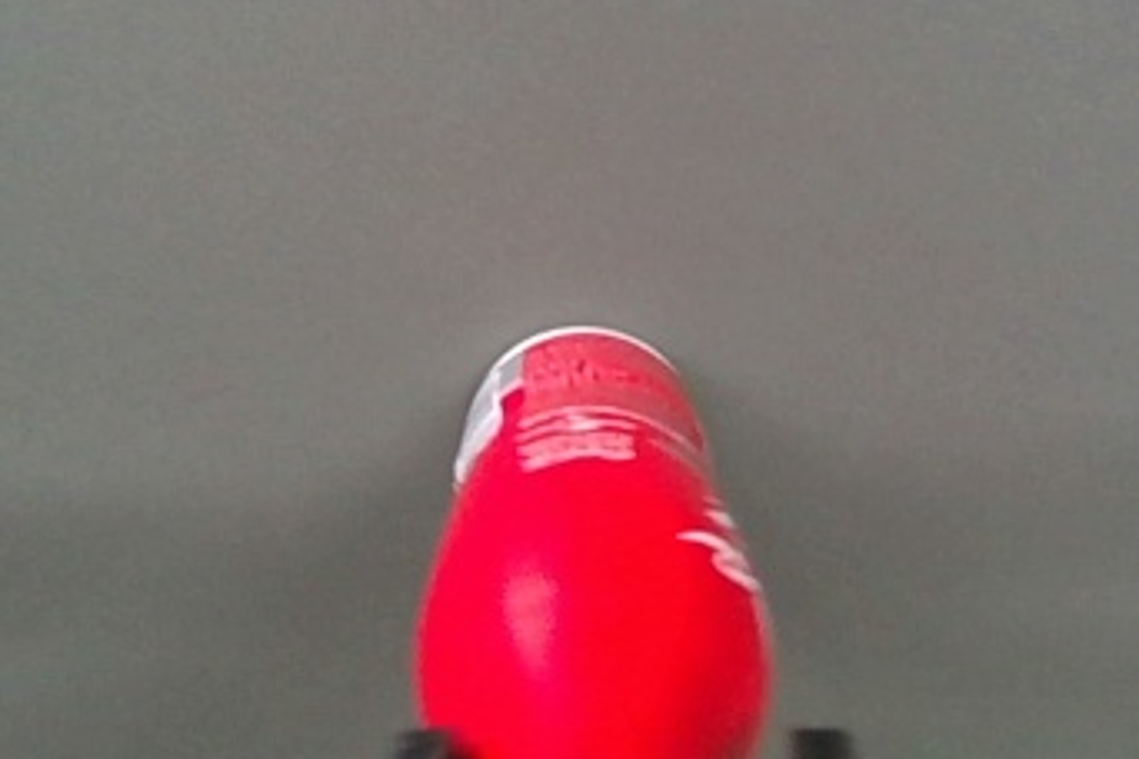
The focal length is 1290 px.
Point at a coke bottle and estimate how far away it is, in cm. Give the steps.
Location: (597, 674)
Edge pixels: (451, 740), (757, 740)
Span in the image = 757 - 451 = 306 px
Actual span ~ 3.6 cm
Distance = focal length * actual span / span in the image = 1290 * 3.6 / 306 = 15.2 cm
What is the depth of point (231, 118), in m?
0.27
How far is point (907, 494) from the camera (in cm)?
30.6
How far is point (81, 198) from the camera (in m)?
0.27
